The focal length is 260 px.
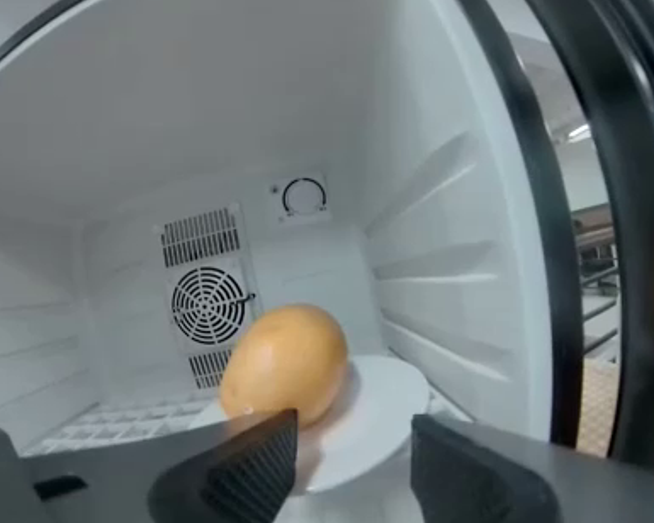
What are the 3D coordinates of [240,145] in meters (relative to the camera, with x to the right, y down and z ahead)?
(-0.078, -0.103, 0.218)

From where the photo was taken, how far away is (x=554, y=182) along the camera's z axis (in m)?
0.066

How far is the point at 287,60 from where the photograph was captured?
0.134 meters

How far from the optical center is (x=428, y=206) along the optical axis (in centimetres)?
11.6

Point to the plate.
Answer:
[379,421]

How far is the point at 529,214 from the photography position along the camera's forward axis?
0.223 feet

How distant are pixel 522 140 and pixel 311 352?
0.125 metres

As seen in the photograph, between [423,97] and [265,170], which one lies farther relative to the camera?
[265,170]

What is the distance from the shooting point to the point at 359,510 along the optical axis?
20.3cm

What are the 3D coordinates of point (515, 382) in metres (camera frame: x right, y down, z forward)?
(0.070, 0.045, 0.074)

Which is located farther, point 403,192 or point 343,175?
point 343,175

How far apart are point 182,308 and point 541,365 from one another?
0.963 feet

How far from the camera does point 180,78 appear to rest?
129mm

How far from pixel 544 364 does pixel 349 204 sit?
9.13 inches

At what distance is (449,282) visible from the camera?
0.110 metres

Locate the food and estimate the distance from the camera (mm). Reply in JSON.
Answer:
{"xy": [286, 359], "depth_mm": 119}

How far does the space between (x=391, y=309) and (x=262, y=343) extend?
0.406 feet

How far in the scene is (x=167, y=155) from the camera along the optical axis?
0.659 feet
